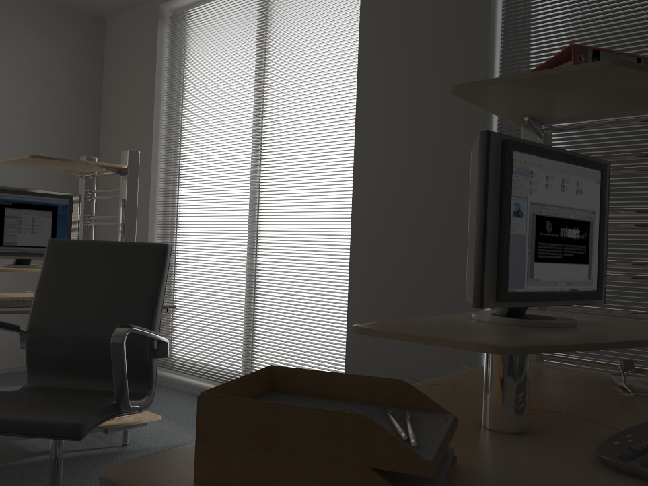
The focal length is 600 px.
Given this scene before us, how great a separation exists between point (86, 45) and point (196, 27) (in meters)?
1.23

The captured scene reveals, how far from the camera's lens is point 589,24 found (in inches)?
104

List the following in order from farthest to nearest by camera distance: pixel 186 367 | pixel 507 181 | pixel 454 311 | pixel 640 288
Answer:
pixel 186 367, pixel 454 311, pixel 640 288, pixel 507 181

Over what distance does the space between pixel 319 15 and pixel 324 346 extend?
206cm

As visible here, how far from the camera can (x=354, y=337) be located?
3337 millimetres

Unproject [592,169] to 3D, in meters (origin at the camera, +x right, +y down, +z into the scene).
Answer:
(0.67, -0.18, 1.49)

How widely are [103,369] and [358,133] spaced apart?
1900 mm

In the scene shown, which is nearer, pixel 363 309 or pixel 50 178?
pixel 363 309

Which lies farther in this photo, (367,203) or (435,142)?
(367,203)

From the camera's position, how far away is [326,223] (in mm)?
3746

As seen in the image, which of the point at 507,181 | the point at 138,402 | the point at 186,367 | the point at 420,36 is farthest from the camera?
the point at 186,367

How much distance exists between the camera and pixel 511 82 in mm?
1414

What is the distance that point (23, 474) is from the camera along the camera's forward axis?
2637 mm

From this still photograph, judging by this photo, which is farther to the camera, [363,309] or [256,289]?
[256,289]

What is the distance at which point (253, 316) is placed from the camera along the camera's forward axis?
4.14 meters

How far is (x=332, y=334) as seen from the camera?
3.68 meters

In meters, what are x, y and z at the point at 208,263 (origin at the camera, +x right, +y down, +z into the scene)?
(-0.83, 0.15, 4.28)

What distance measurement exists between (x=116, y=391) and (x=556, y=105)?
5.05 feet

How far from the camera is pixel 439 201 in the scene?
9.93 ft

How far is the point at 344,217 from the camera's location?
3.50m

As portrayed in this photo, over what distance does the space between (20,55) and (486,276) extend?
464 cm

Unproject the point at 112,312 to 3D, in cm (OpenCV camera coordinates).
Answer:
(-78, 26, 219)

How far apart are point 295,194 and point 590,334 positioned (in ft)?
9.31
